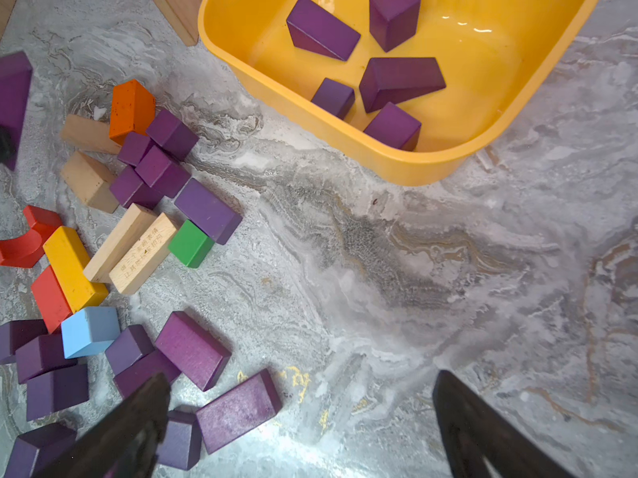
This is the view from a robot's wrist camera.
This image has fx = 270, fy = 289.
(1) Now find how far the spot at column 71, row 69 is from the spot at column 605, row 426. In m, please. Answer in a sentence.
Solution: The segment joining the spot at column 605, row 426 and the spot at column 71, row 69 has a length of 0.611 metres.
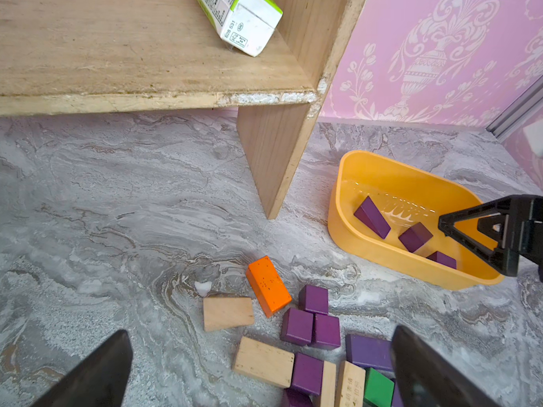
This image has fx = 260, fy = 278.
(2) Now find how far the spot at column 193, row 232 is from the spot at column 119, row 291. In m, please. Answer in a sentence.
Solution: The segment joining the spot at column 119, row 291 and the spot at column 193, row 232 has a length of 0.109 metres.
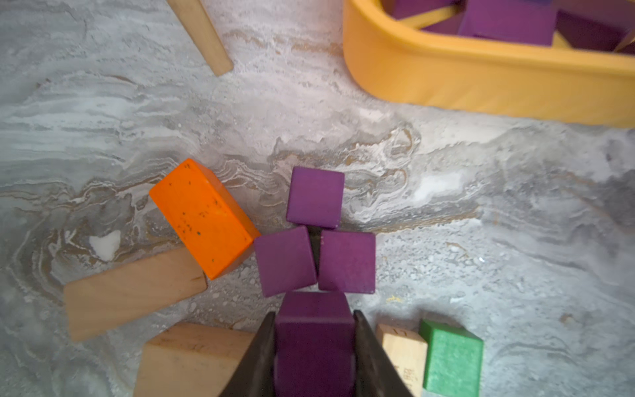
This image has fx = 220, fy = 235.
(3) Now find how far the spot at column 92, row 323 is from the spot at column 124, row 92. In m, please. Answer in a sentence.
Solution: The segment joining the spot at column 124, row 92 and the spot at column 92, row 323 has a length of 0.145 metres.
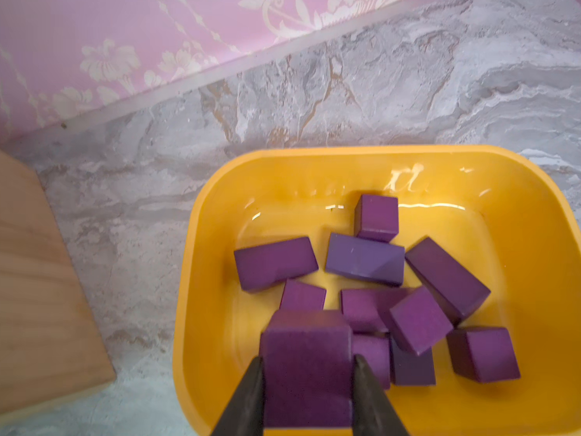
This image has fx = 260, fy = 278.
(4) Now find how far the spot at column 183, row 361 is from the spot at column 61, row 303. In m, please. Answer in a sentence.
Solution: The segment joining the spot at column 61, row 303 and the spot at column 183, row 361 has a length of 0.118 metres.
